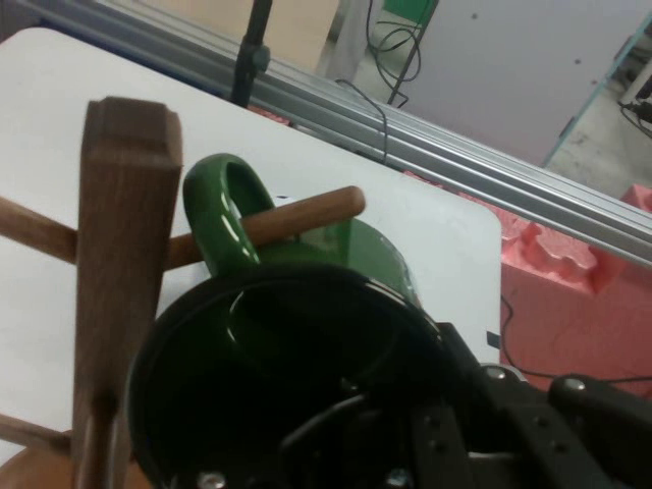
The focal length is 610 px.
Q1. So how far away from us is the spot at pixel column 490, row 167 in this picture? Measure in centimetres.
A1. 92.7 cm

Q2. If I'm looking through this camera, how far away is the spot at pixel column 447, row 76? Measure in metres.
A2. 1.061 m

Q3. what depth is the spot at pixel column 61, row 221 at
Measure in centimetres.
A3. 53.7 cm

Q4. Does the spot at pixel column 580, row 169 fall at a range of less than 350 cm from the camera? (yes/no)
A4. yes

